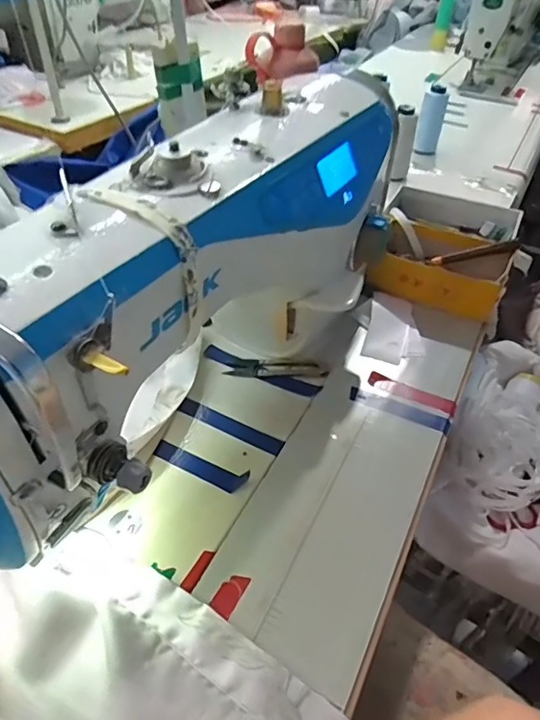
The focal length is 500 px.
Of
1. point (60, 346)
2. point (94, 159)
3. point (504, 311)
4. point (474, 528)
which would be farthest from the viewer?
point (504, 311)

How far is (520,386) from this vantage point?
0.77 meters

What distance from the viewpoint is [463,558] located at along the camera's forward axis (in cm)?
60.3

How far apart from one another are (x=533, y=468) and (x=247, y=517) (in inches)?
19.64

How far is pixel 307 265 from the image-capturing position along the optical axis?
441 mm

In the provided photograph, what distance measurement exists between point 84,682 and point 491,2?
4.686 ft

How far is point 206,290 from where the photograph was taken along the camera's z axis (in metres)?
0.31

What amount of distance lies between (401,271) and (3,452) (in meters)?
0.45

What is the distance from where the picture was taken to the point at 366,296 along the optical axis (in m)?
0.59

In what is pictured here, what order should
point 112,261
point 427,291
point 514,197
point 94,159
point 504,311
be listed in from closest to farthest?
point 112,261
point 427,291
point 514,197
point 94,159
point 504,311

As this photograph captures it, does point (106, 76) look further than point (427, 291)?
Yes

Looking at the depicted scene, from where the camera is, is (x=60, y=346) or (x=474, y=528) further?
(x=474, y=528)

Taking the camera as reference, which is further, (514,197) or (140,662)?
(514,197)

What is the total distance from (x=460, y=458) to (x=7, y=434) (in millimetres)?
611

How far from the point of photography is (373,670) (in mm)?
469

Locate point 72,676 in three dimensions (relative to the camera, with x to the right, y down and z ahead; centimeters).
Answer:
(-12.3, 19.8, 31.3)

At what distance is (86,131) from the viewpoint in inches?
38.99

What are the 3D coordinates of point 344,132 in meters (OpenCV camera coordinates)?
(0.059, -0.180, 0.397)

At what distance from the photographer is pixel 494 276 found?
58.6 cm

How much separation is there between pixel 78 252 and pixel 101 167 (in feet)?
2.85

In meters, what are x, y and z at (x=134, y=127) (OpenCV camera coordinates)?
(-0.281, -0.482, 1.038)

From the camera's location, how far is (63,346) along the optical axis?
0.733 feet

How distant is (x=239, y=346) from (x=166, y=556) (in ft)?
0.75
